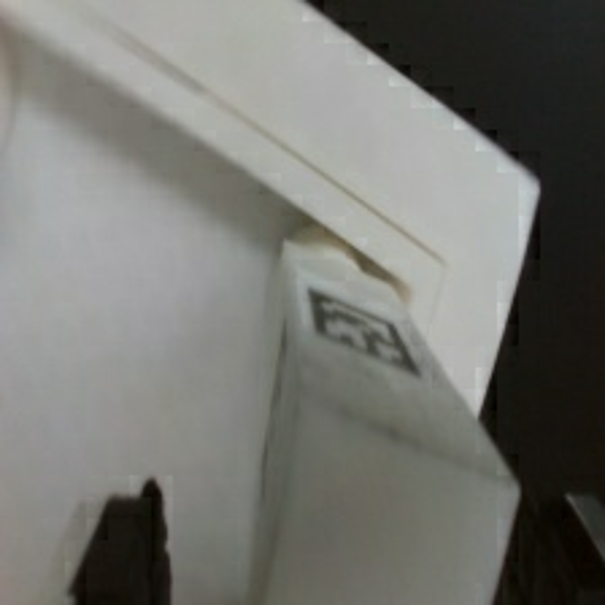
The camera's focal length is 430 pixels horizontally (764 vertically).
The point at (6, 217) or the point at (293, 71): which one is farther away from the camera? The point at (6, 217)
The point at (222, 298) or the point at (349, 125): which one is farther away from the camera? The point at (222, 298)
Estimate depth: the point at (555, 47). About 13.9 centimetres
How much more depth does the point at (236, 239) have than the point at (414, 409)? About 7.4 centimetres
